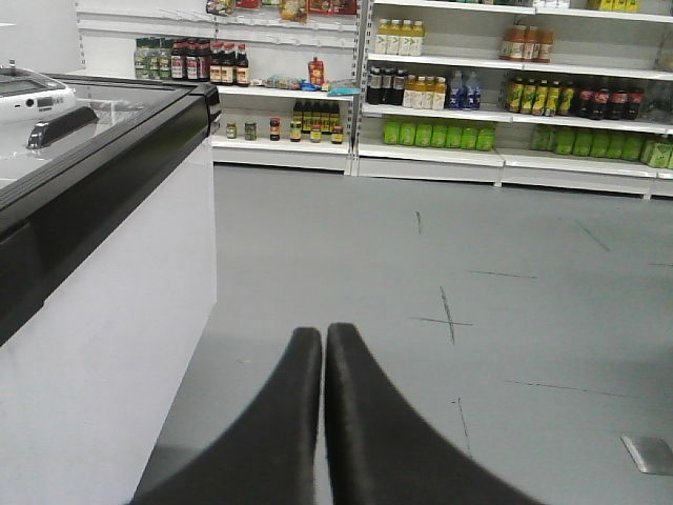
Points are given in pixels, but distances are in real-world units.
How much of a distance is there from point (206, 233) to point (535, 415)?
100.6cm

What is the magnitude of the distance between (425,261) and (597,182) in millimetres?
1605

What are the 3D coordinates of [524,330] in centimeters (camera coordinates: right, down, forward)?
(67.5, 34.0, 176.2)

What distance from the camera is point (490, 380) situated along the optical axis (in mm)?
1523

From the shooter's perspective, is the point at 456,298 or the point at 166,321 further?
the point at 456,298

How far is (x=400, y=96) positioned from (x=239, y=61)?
39.52 inches

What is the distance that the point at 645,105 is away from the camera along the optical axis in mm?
3297

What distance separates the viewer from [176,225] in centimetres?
89.6

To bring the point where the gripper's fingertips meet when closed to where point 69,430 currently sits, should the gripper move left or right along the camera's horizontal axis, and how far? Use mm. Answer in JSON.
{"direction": "left", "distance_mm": 266}

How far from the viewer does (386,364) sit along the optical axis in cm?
158.8

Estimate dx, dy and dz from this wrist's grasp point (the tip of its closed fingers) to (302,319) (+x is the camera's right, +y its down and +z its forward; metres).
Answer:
(-0.075, 0.276, 1.658)

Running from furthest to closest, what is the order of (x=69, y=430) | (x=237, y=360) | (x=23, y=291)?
(x=237, y=360)
(x=69, y=430)
(x=23, y=291)

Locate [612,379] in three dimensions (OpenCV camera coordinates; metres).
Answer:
(0.867, 0.449, 1.575)

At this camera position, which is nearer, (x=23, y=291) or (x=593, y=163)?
(x=23, y=291)

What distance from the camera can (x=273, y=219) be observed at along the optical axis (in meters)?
2.551

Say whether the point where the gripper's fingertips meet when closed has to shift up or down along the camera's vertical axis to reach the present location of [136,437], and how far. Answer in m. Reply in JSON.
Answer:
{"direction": "down", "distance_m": 0.269}

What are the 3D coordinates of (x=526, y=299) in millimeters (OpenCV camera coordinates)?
(773, 265, 1998)

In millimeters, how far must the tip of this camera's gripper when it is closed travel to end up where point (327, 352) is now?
4

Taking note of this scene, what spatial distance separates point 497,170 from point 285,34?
1.591 metres

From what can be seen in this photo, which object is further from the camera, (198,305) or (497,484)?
(198,305)

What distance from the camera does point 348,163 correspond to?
3231 millimetres

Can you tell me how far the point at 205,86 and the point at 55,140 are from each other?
41.9 cm

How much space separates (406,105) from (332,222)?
1051 millimetres

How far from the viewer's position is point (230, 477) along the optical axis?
0.210ft

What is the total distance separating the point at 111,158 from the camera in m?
0.580

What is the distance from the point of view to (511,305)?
195.0 cm

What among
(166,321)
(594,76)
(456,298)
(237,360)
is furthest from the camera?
(594,76)
